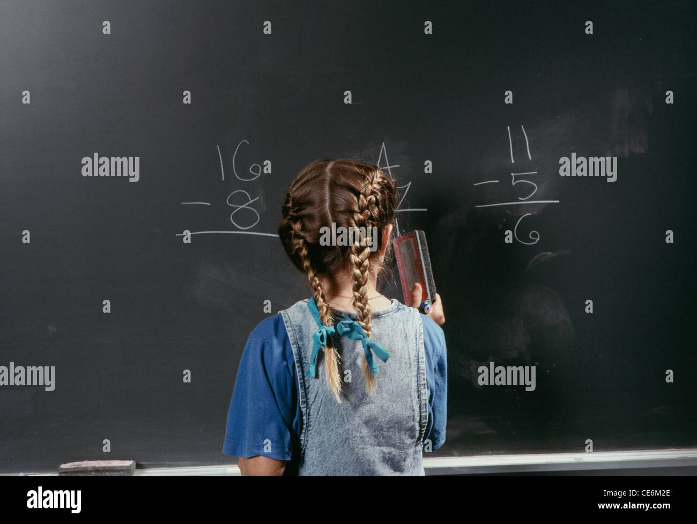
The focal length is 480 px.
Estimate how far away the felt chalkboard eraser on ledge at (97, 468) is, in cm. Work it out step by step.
Edges: (58, 468), (135, 468)
Physical size ≈ 19.6 cm
Size in the image = 135 − 58 = 77 px
Distance = focal length × physical size / size in the image = 480 × 19.6 / 77 = 122.2 cm
